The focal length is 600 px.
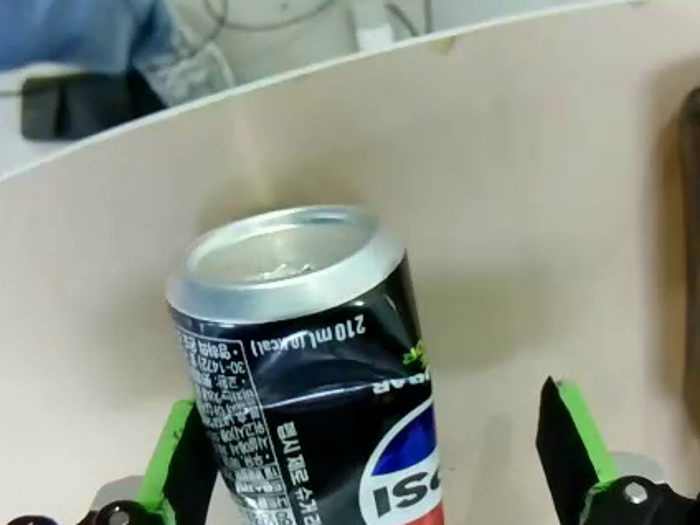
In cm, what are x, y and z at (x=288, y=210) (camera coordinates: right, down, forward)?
(-1.3, -1.1, 12.5)

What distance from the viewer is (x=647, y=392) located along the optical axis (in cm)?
17.6

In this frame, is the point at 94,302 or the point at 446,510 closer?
the point at 94,302

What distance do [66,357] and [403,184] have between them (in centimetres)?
9.3

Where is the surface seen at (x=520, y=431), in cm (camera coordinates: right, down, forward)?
(5.1, 5.1, 17.1)

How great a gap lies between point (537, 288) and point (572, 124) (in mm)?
44

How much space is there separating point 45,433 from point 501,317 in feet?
0.42

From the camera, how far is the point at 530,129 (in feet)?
0.45

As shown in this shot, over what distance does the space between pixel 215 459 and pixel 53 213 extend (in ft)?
0.22

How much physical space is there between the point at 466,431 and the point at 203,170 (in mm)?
103

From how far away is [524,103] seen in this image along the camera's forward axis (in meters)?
0.13

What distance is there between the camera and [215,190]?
0.430ft

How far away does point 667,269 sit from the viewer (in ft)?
0.52

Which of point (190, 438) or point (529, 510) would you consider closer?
point (190, 438)

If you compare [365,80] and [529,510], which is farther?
[529,510]

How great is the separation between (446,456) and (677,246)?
9.3 centimetres

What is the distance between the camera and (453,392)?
0.531 feet

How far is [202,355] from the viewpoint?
109 millimetres

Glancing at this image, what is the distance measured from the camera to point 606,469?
10.0cm

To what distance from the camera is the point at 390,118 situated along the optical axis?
5.14 inches

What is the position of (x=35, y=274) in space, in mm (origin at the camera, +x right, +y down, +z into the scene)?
(-75, 3, 129)
